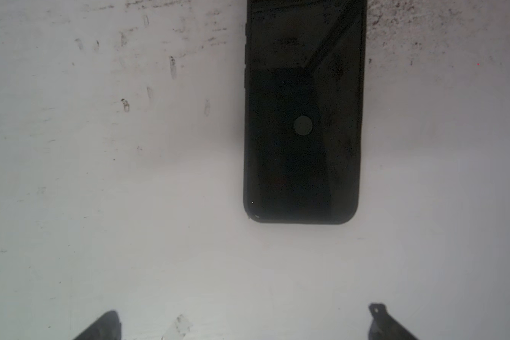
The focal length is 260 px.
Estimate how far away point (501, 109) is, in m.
0.174
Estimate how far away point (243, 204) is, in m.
0.171
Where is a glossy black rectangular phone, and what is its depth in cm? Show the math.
Pixel: (303, 94)
Opposite edges: (245, 91), (363, 95)
Size in the image = sqrt((363 - 245)^2 + (95 - 91)^2) = 118 px
Real size ≈ 7.5 cm
Distance = focal length * real size / size in the image = 260 * 7.5 / 118 = 16.5 cm
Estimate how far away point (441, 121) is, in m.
0.173
